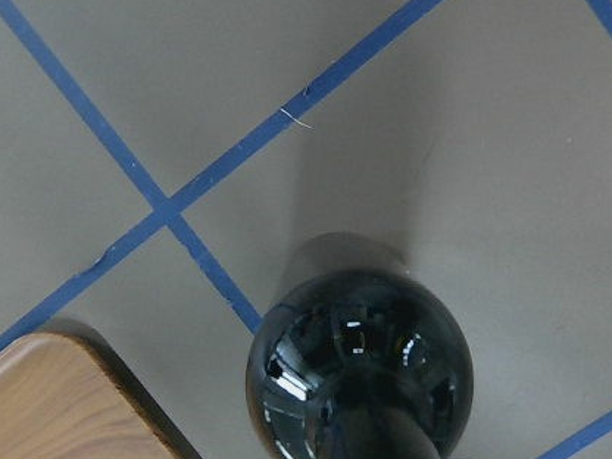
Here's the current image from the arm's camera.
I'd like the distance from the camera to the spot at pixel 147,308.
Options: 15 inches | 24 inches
15 inches
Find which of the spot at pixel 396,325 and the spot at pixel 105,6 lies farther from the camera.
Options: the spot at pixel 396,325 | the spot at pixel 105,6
the spot at pixel 105,6
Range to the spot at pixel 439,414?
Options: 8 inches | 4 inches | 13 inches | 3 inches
8 inches
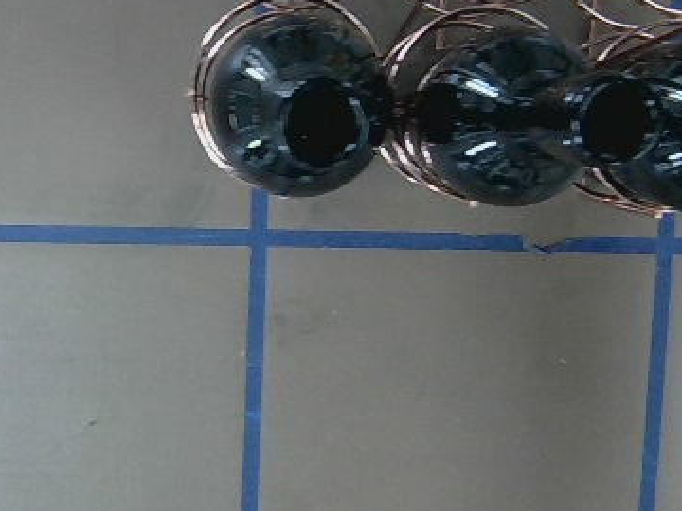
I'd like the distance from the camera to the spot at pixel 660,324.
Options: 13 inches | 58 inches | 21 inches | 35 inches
21 inches
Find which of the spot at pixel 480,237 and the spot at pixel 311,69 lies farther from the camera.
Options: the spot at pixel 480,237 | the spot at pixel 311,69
the spot at pixel 480,237
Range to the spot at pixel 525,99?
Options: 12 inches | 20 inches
12 inches
